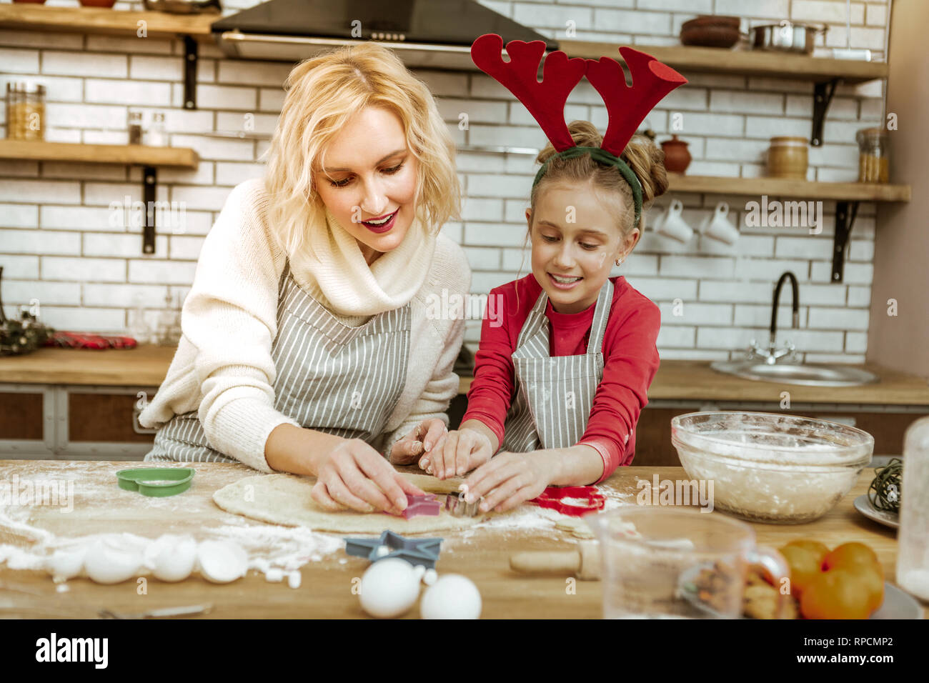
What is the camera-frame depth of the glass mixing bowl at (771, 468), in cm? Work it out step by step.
Edges: (672, 442), (872, 456)
Actual size across the view ≈ 29.5 cm
Size in pixels = sqrt((872 - 672)^2 + (456 - 442)^2) = 200 px
Focal length ≈ 770 px
Distance = focal length * actual size / size in pixels = 770 * 29.5 / 200 = 113.6 cm
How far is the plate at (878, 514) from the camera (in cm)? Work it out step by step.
Edges: (854, 499), (898, 527)
Actual size across the view ≈ 7.9 cm
Size in pixels = sqrt((898 - 854)^2 + (527 - 499)^2) = 52 px
Distance = focal length * actual size / size in pixels = 770 * 7.9 / 52 = 117.0 cm
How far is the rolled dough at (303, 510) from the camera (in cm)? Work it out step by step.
Edges: (220, 489), (464, 529)
Actual size across the view ≈ 36.4 cm
Size in pixels = sqrt((464 - 220)^2 + (529 - 489)^2) = 247 px
Distance = focal length * actual size / size in pixels = 770 * 36.4 / 247 = 113.5 cm
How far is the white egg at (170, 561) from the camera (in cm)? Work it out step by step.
Edges: (144, 558), (196, 558)
Actual size across the view ≈ 6.0 cm
Size in pixels = 196 - 144 = 52 px
Distance = focal length * actual size / size in pixels = 770 * 6.0 / 52 = 88.8 cm
